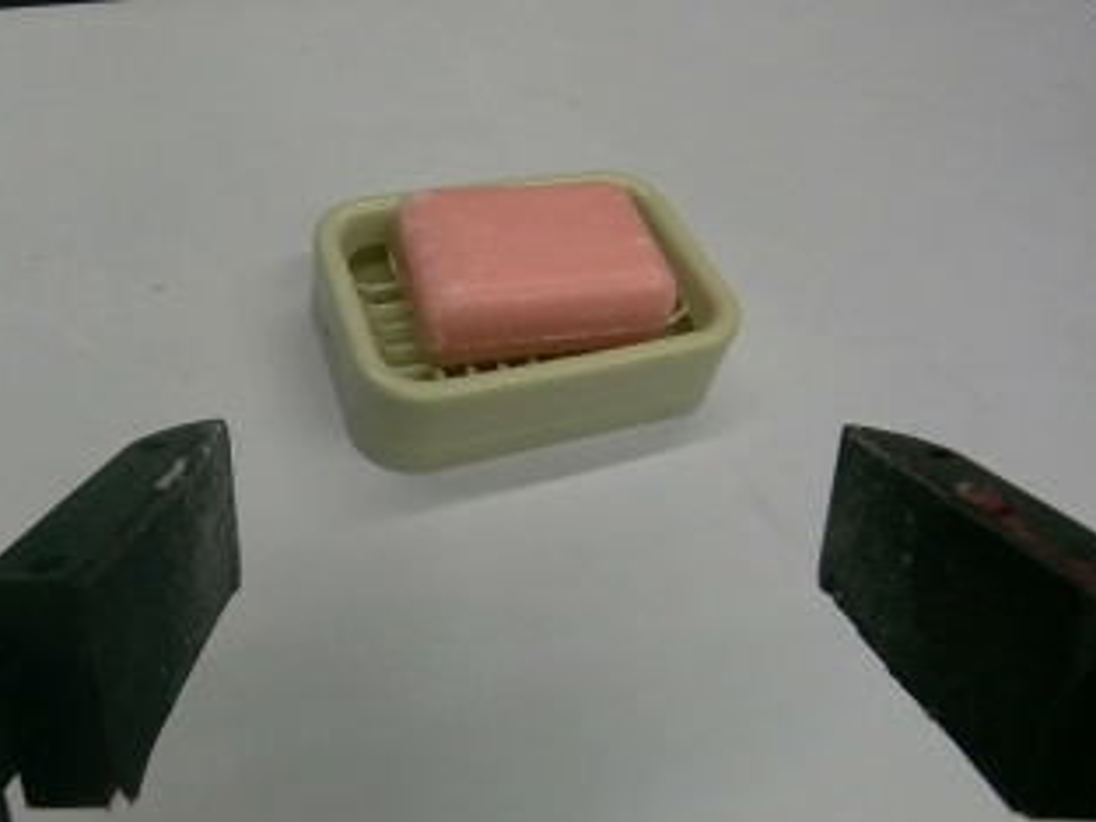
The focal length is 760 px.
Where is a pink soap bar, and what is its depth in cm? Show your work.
Pixel: (533, 274)
Edge pixels: (405, 281), (663, 256)
Span in pixels = sqrt((663 - 405)**2 + (281 - 256)**2) = 259 px
Real span ~ 7.6 cm
Distance = focal length * real span / span in pixels = 760 * 7.6 / 259 = 22.3 cm
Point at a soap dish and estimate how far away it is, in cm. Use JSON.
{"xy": [435, 417], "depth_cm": 20.6}
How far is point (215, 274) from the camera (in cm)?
26.0
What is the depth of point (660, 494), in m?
0.23
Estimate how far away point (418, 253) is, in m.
0.22
